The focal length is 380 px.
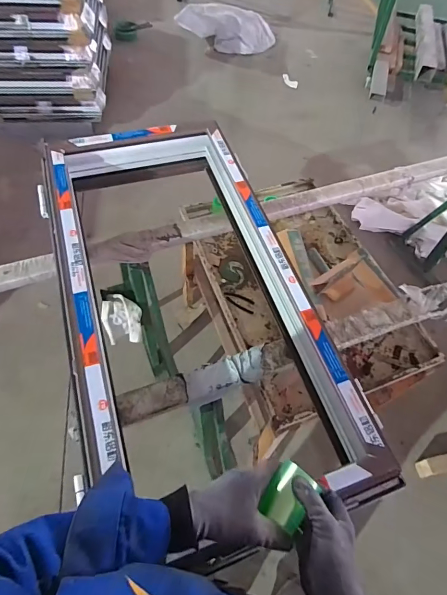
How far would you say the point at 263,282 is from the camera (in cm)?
91.0

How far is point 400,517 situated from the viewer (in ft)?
4.522

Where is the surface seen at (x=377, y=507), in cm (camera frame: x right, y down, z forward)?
(55.5, 75.7, 140.2)

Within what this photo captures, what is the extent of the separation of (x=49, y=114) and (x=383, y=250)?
213.9 centimetres

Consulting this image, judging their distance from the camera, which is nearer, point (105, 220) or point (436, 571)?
point (436, 571)

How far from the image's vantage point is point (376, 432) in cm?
63.7

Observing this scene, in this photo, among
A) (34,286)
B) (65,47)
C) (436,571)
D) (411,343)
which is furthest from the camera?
(65,47)

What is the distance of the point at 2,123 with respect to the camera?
227.1 cm

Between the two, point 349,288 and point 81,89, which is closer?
point 349,288

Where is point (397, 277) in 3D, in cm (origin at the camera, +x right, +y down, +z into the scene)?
(99.2, -11.7, 215.7)

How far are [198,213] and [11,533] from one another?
1.105 meters

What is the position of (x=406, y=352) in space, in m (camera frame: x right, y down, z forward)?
(0.537, 0.160, 1.115)

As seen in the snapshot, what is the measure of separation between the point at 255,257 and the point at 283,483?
0.517 meters

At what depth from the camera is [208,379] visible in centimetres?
81.9

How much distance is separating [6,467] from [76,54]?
6.702 ft

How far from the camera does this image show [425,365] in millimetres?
1080

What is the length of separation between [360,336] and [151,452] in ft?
3.053

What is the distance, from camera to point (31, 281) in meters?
0.938

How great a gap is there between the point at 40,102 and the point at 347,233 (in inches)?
78.28

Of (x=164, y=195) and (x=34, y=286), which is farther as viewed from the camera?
(x=164, y=195)

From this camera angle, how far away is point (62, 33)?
1.960 metres

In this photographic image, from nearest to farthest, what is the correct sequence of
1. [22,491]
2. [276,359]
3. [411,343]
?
[276,359] → [411,343] → [22,491]

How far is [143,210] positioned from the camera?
7.724ft
